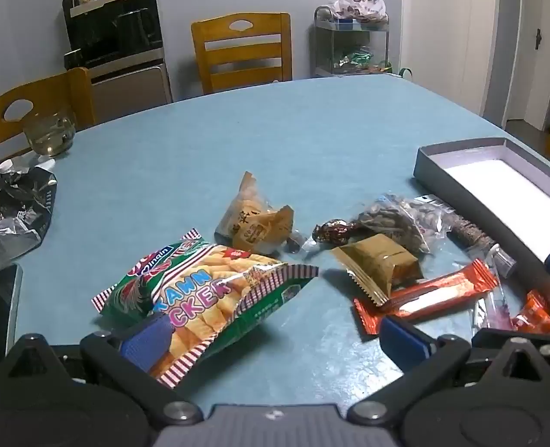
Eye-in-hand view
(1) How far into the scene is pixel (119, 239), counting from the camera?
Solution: 31.5 cm
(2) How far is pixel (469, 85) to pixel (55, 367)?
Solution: 272.1 cm
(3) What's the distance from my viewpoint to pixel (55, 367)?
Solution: 6.2 cm
